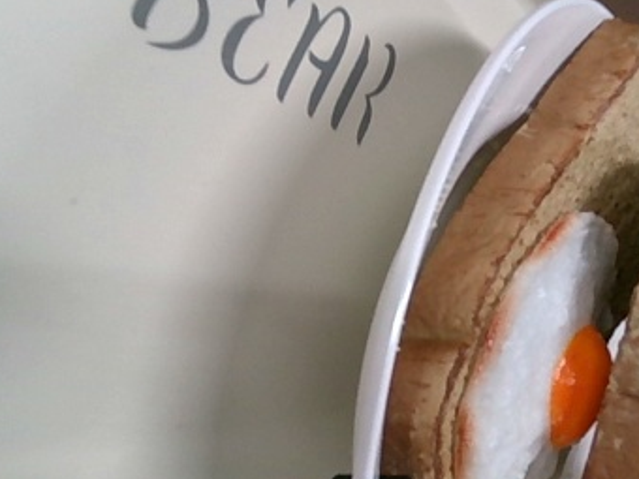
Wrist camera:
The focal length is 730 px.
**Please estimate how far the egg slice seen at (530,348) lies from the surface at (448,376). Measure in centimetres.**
3.0 centimetres

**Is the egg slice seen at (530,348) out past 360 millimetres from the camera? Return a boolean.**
false

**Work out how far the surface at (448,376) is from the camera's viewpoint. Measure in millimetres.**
153 millimetres

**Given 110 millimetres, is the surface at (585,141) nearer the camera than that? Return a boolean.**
false

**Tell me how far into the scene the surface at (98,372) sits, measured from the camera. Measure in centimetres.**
14.1 centimetres

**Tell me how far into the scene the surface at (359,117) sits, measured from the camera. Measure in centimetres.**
19.3 centimetres

